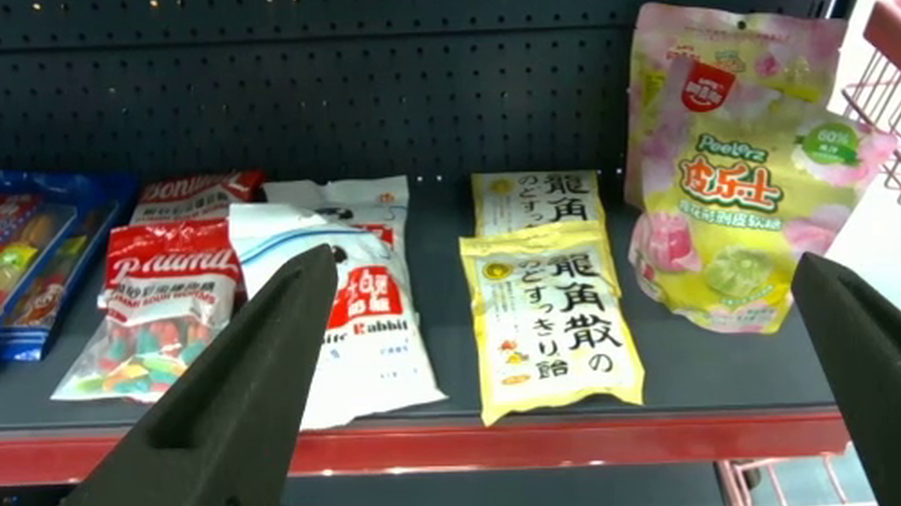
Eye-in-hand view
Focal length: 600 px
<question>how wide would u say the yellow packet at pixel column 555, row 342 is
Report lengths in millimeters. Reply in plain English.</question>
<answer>The width of the yellow packet at pixel column 555, row 342 is 114 millimeters.</answer>
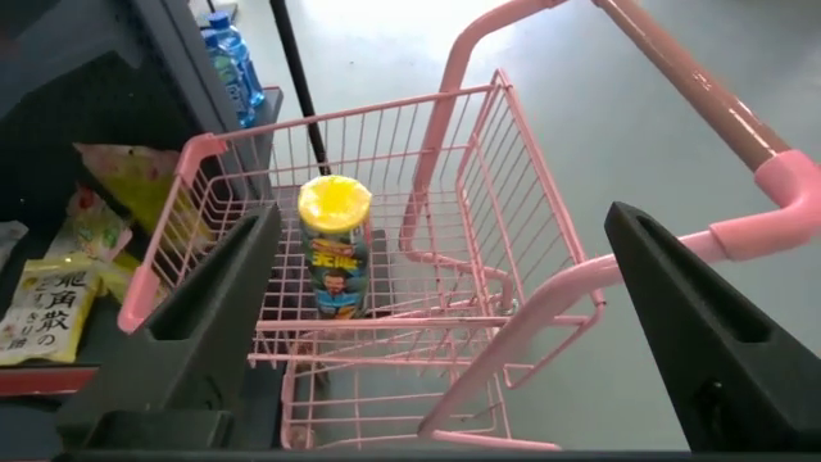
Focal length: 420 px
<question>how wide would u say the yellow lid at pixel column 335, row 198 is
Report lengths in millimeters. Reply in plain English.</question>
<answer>The width of the yellow lid at pixel column 335, row 198 is 65 millimeters.</answer>
